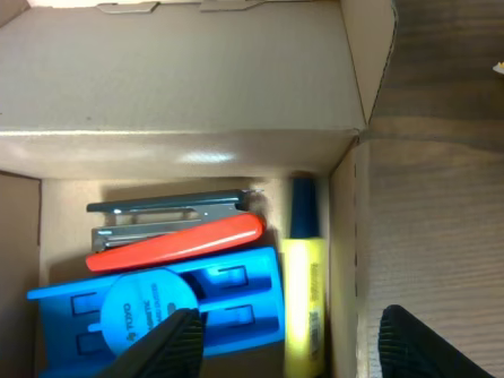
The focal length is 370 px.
The sideways correction needed to align the end effector with the yellow highlighter at pixel <305, 251> is 1 cm to the right.
